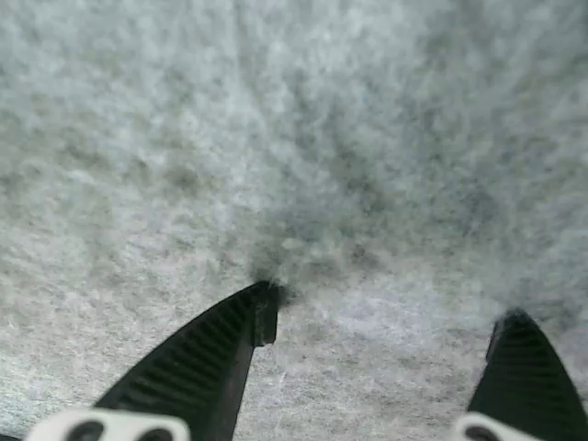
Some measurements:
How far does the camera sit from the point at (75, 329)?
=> 139 millimetres.
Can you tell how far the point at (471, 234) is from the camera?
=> 88 millimetres.
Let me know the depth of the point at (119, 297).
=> 122 millimetres.
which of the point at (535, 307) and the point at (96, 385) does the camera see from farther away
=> The point at (96, 385).
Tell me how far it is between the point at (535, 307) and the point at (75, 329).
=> 139 millimetres.
